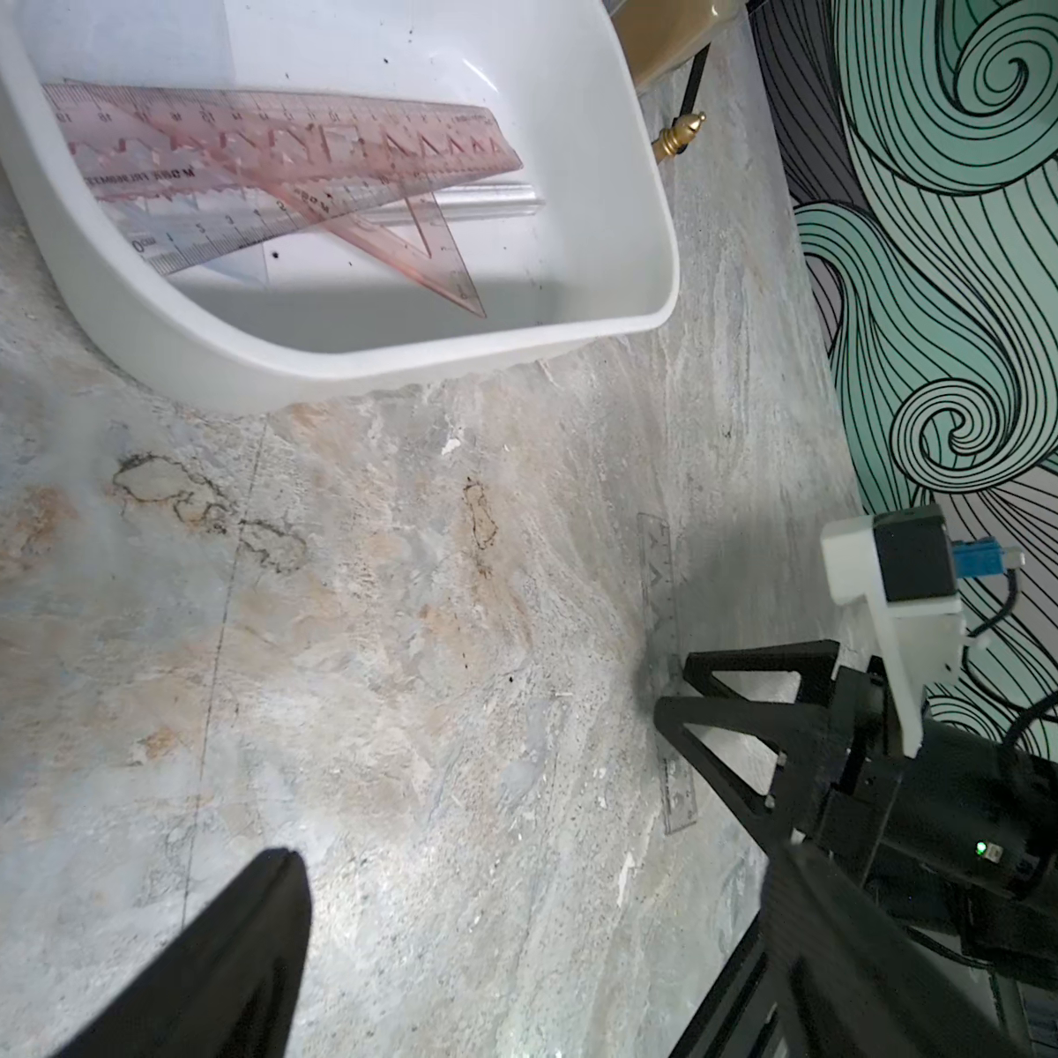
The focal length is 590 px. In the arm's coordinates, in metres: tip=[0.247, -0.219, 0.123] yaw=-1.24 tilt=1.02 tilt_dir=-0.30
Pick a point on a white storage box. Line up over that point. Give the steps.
White storage box: pixel (222, 332)
Where the gripper would land: (266, 808)
Error right in the picture ≈ -0.047 m
Error up in the picture ≈ 0.095 m
Picture right, in the arm's axes = (cos(yaw), sin(yaw)) = (cos(-1.24), sin(-1.24)) = (0.325, -0.946)
Picture up, in the arm's axes = (-sin(yaw), cos(yaw)) = (0.946, 0.325)
Move = error right × picture right + error up × picture up = -0.047 × (0.325, -0.946) + 0.095 × (0.946, 0.325) = (0.075, 0.075) m
Target = tip + move = (0.247, -0.219) + (0.075, 0.075) = (0.322, -0.144) m
Distance to move = √(0.075² + 0.075²) = 0.106 m
Lined up already (within 0.02 m)? 0.106 ≥ 0.02, so no
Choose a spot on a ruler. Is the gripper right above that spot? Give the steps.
Ruler: pixel (210, 174)
Where the gripper would land: (266, 808)
Error right in the picture ≈ -0.045 m
Error up in the picture ≈ 0.176 m
Picture right, in the arm's axes = (cos(yaw), sin(yaw)) = (cos(-1.24), sin(-1.24)) = (0.325, -0.946)
Picture up, in the arm's axes = (-sin(yaw), cos(yaw)) = (0.946, 0.325)
Move = error right × picture right + error up × picture up = -0.045 × (0.325, -0.946) + 0.176 × (0.946, 0.325) = (0.152, 0.100) m
Target = tip + move = (0.247, -0.219) + (0.152, 0.100) = (0.399, -0.119) m
Distance to move = √(0.152² + 0.100²) = 0.182 m
Lined up (within 0.02 m)? 0.182 ≥ 0.02, so no
